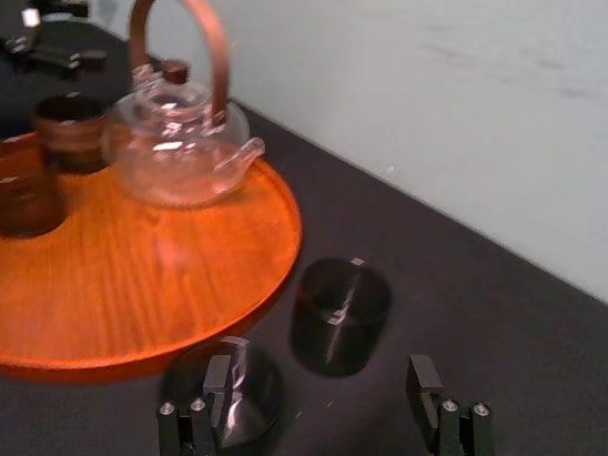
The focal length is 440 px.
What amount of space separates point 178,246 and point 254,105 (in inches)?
13.04

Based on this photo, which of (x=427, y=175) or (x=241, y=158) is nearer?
(x=241, y=158)

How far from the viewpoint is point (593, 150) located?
1.286 ft

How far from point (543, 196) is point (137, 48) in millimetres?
423

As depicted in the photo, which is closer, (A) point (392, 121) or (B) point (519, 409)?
(B) point (519, 409)

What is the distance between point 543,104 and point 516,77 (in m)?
0.036

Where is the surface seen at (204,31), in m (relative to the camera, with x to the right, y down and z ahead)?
(-0.078, -0.154, 0.345)

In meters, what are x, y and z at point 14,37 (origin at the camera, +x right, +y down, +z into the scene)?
(-0.248, -0.164, 0.376)

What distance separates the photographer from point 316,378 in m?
0.303

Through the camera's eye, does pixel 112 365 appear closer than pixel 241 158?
Yes

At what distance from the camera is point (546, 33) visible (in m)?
0.382

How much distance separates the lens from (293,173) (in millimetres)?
516

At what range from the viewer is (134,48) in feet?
1.380

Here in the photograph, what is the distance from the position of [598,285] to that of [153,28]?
737 mm

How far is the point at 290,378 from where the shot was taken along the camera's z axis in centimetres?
30.1

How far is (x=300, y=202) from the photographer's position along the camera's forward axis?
47.2cm

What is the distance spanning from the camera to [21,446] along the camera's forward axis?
239mm

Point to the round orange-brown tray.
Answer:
[137,286]
